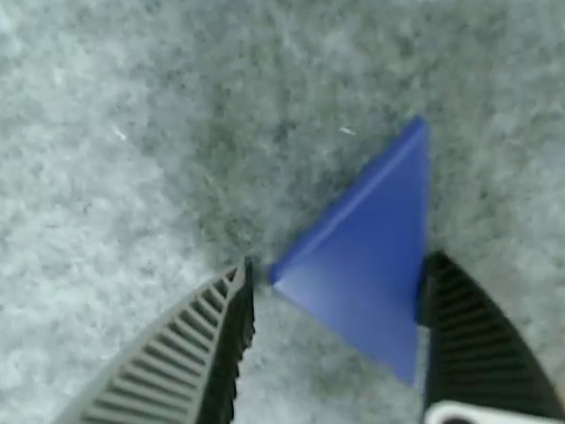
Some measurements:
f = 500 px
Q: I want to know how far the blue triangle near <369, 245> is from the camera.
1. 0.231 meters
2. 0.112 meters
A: 2
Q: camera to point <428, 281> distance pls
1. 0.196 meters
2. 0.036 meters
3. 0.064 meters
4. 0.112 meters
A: 4
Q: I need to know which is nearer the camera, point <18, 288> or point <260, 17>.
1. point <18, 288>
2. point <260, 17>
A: 2
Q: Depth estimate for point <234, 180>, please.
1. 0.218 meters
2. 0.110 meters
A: 2
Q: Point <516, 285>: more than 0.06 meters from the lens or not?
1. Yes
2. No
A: 1
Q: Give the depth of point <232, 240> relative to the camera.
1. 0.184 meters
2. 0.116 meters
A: 2
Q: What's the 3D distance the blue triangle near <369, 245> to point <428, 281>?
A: 0.016 meters
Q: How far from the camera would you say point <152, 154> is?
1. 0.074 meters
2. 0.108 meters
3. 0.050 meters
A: 2
